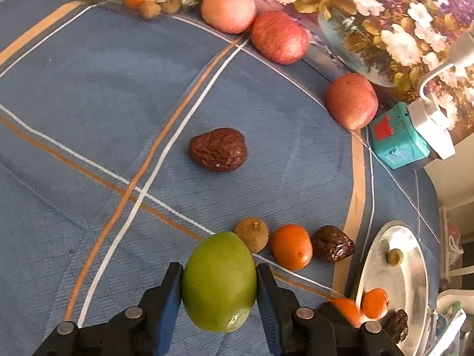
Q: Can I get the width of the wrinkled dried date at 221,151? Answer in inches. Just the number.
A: 1.7
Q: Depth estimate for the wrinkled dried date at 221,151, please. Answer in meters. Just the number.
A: 0.165
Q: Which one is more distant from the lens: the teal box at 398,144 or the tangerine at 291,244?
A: teal box
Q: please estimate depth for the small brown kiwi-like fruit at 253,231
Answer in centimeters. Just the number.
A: 16.1
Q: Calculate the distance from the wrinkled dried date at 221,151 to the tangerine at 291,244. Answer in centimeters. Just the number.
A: 8.4
